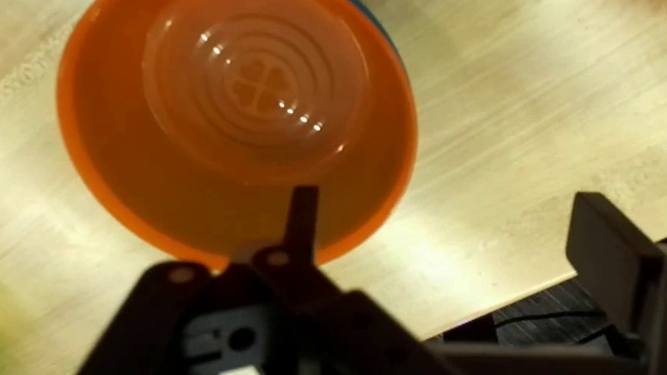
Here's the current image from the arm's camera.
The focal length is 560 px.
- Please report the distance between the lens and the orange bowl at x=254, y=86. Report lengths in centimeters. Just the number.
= 23.0
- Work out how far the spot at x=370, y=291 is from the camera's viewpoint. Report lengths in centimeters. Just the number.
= 29.5
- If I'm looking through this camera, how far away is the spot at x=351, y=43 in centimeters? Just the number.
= 21.7
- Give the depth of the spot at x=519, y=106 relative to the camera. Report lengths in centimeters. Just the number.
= 23.5
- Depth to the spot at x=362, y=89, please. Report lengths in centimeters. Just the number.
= 22.6
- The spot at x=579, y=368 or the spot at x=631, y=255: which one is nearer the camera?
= spot at x=579, y=368
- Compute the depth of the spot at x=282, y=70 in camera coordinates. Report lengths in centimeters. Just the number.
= 22.6
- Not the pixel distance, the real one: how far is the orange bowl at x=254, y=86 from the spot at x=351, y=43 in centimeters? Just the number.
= 4.4
